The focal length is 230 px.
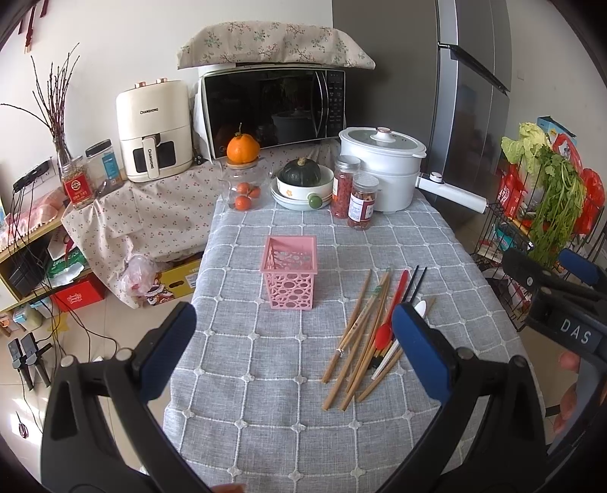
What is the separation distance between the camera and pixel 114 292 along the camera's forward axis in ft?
2.083

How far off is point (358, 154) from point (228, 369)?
0.498m

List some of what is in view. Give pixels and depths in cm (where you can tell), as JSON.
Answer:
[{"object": "green squash", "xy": [303, 178], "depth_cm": 55.6}, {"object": "white electric pot", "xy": [383, 167], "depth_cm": 48.5}, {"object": "red spoon", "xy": [390, 314]}, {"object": "grey checked tablecloth", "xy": [265, 379], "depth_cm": 27.3}, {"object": "pink openwork utensil holder", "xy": [289, 273], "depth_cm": 30.4}]

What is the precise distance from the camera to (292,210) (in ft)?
1.945

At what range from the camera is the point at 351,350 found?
0.995 ft

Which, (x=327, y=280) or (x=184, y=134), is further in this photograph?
(x=184, y=134)

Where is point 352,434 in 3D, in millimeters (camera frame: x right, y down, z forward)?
(73, 239, 203)

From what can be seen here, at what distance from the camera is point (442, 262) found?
0.429m

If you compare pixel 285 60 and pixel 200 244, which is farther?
pixel 200 244

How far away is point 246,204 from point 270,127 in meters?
0.245

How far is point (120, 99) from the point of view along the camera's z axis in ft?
1.400

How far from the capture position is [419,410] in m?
0.211

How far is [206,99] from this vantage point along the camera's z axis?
0.489m

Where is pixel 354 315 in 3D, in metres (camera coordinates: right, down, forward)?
(0.097, 0.122, 0.347)

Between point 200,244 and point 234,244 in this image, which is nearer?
point 234,244

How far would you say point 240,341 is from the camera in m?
0.321

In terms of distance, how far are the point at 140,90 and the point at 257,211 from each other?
1.595ft

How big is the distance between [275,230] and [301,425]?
40.3cm
